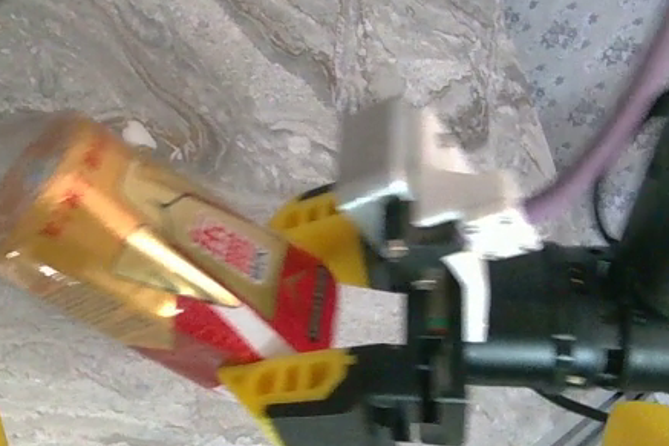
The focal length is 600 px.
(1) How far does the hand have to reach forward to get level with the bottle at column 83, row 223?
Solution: Approx. 10.5 cm
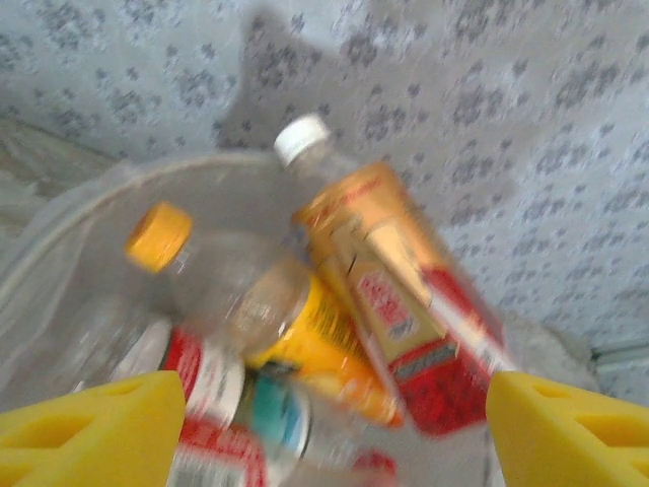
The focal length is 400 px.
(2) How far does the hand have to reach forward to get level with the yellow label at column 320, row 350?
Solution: Approx. 9.6 cm
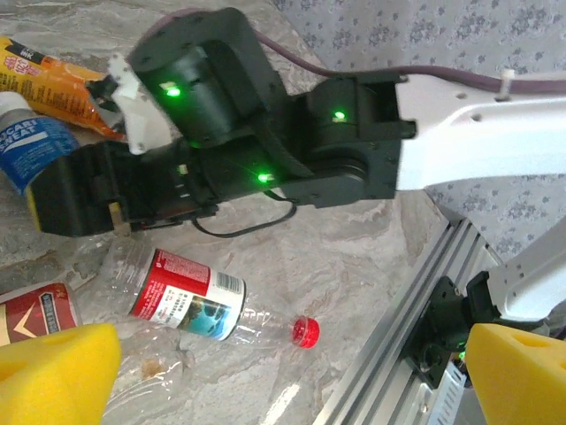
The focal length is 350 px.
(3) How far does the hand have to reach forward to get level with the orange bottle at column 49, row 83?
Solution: Approx. 27.6 cm
